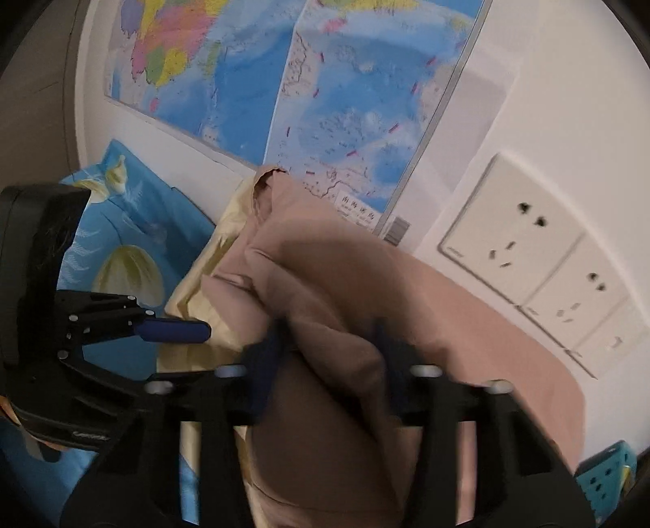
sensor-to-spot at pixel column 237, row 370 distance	7 cm.
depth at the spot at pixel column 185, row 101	23 cm.
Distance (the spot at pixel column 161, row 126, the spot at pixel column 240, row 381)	37 cm.
